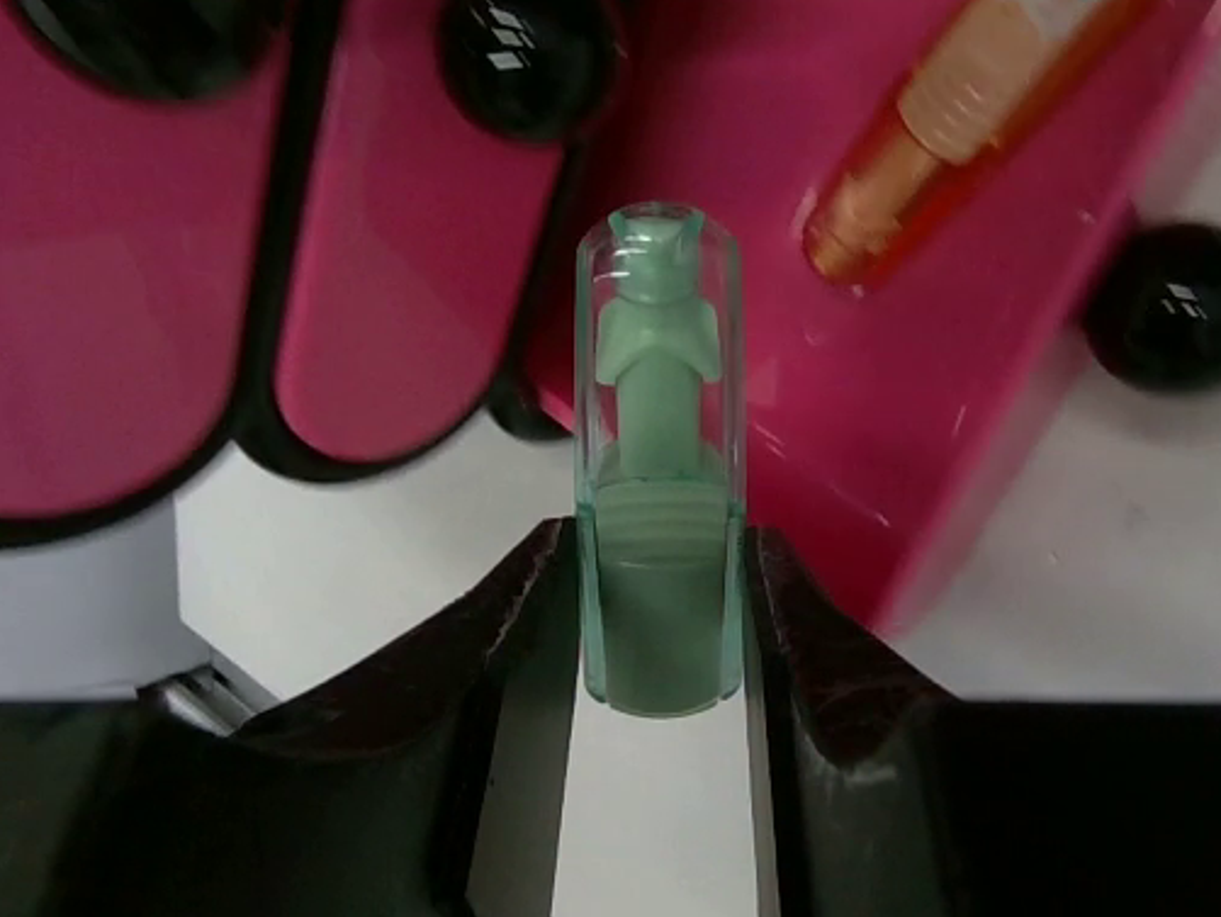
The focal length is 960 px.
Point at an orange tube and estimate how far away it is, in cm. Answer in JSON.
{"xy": [971, 91], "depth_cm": 17.9}
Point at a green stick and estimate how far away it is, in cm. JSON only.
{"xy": [657, 456], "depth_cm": 13.2}
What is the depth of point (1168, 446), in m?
0.189
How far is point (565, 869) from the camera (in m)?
0.331
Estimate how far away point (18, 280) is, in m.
0.129
